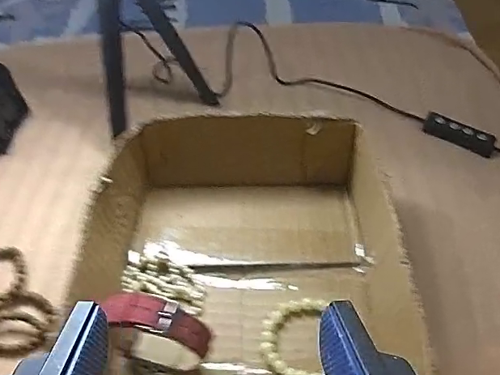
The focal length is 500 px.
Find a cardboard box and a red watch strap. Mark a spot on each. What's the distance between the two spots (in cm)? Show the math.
Cardboard box: pixel (280, 210), depth: about 35.7 cm
Red watch strap: pixel (145, 312), depth: about 24.2 cm
Difference across the image: about 9.4 cm
Depth difference = 35.7 - 24.2 = 11.5 cm
Total distance = sqrt(difference across the image^2 + depth difference^2) = sqrt(9.4^2 + 11.5^2) = 14.9 cm
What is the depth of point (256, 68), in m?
0.52
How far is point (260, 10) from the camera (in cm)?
64.5
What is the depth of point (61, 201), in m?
0.39
